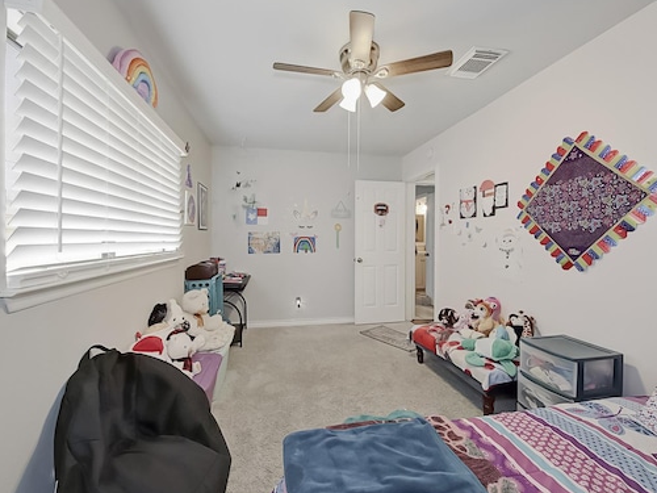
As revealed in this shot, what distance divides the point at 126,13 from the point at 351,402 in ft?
9.60

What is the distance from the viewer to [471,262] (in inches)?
120

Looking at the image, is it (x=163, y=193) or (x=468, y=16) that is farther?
(x=163, y=193)

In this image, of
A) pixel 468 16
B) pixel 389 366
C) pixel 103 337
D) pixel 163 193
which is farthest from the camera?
pixel 389 366

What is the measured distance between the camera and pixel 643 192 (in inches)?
65.8

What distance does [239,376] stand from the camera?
2.61m

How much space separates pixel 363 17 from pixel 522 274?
88.3 inches

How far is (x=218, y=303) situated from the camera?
319 centimetres

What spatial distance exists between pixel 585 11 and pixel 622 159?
2.87ft

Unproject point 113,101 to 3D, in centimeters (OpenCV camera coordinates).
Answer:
(-110, -74, 140)

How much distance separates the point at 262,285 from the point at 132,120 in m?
2.77

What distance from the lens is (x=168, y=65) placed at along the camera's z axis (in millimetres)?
2045

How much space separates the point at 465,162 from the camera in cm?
310

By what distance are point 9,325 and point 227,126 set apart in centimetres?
284

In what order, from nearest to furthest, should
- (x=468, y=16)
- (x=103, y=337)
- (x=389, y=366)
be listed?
(x=103, y=337)
(x=468, y=16)
(x=389, y=366)

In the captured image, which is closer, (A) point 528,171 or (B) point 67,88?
(B) point 67,88

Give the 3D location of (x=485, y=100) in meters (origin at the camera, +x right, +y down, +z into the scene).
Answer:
(1.45, -1.36, 2.67)

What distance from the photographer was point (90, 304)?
1.25 metres

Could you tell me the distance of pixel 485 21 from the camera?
1683mm

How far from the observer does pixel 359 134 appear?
349cm

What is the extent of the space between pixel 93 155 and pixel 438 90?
2.51m

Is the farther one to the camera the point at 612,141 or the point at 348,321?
the point at 348,321

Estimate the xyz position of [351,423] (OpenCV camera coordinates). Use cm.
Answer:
(9, 75, 123)
